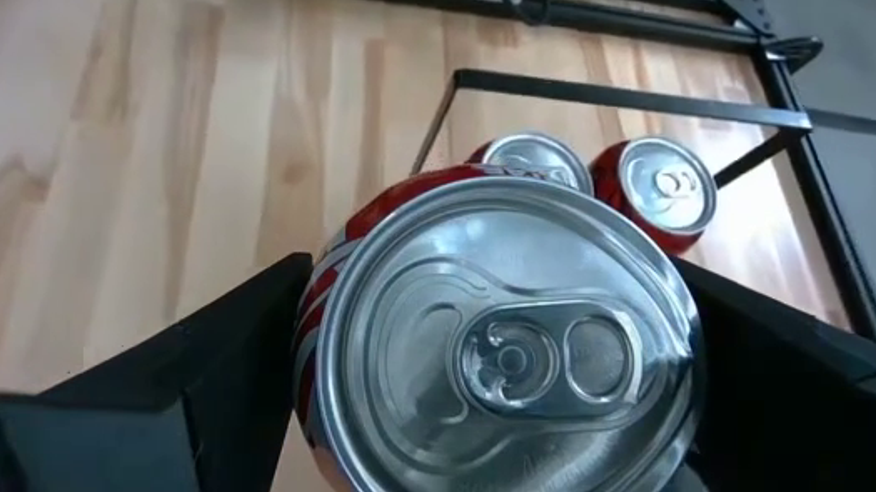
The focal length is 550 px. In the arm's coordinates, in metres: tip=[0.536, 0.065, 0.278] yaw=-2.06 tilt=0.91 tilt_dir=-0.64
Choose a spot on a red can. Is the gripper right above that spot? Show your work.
Red can: at (503, 336)
Where the gripper would land: (490, 284)
Offset right in the image ≈ -0.004 m
Offset up in the image ≈ -0.016 m
Image right, in the arm's axes = (cos(yaw), sin(yaw)) = (cos(-2.06), sin(-2.06)) = (-0.470, -0.883)
Image up, in the arm's axes = (-sin(yaw), cos(yaw)) = (0.883, -0.470)
Move = offset right * image right + offset up * image up = -0.004 * (-0.470, -0.883) + (-0.016) * (0.883, -0.470) = (-0.012, 0.011) m
Target = tip + move = (0.536, 0.065) + (-0.012, 0.011) = (0.524, 0.076) m
Distance to move = sqrt((-0.012)^2 + 0.011^2) = 0.016 m
Lined up (within 0.02 m)? 0.016 < 0.02, so yes
